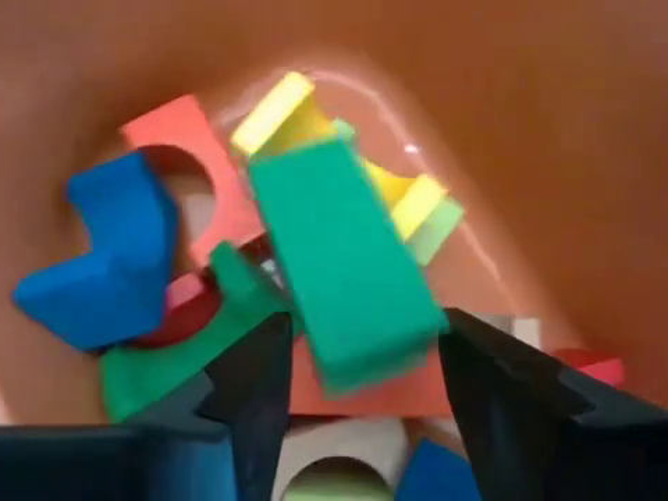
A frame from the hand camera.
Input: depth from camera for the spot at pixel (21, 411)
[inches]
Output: 4.4 inches
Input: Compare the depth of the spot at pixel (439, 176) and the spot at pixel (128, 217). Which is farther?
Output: the spot at pixel (439, 176)
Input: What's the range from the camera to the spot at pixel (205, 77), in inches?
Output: 6.6 inches
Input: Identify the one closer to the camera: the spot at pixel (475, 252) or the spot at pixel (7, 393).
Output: the spot at pixel (7, 393)
